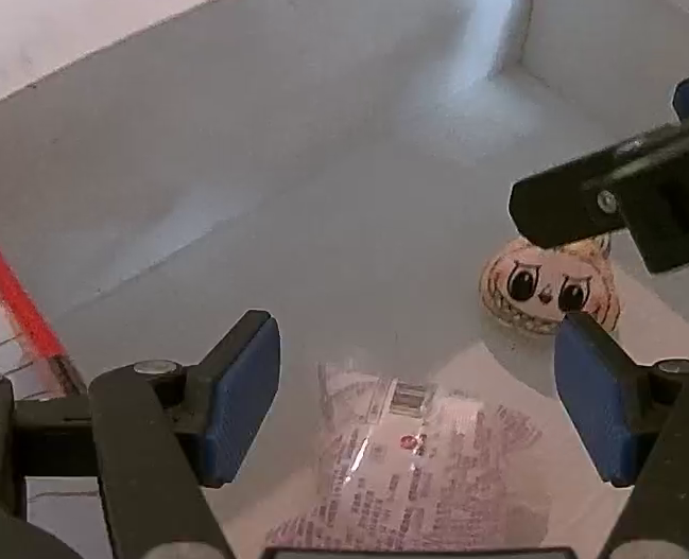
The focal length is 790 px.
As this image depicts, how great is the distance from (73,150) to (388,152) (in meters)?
0.154

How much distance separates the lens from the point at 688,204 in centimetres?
13.8

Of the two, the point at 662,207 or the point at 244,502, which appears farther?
the point at 244,502

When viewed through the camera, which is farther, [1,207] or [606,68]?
[606,68]

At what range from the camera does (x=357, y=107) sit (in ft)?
1.094

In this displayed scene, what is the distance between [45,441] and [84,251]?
0.195 meters

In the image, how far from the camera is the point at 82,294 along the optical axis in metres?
0.294

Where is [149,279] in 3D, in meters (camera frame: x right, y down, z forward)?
(-0.077, 0.001, 0.311)

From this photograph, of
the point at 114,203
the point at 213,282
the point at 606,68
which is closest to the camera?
the point at 114,203

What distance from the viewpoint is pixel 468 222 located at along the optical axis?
0.334 m

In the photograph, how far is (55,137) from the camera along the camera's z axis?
238mm

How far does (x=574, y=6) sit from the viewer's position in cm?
34.3

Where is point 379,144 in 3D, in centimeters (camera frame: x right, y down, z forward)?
(1.6, -6.1, 35.7)

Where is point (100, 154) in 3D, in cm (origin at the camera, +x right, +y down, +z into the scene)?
(-8.2, -4.0, 25.6)

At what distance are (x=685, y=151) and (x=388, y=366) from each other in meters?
0.173

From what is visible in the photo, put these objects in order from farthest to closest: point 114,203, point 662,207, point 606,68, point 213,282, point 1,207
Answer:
1. point 606,68
2. point 213,282
3. point 114,203
4. point 1,207
5. point 662,207

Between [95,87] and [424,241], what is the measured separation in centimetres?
15.0

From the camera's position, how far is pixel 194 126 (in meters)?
0.277

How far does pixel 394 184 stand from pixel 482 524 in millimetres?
170

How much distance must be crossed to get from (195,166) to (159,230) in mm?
30

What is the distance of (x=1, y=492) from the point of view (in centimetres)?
7.6

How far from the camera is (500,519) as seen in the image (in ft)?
0.738

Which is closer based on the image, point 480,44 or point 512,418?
point 512,418
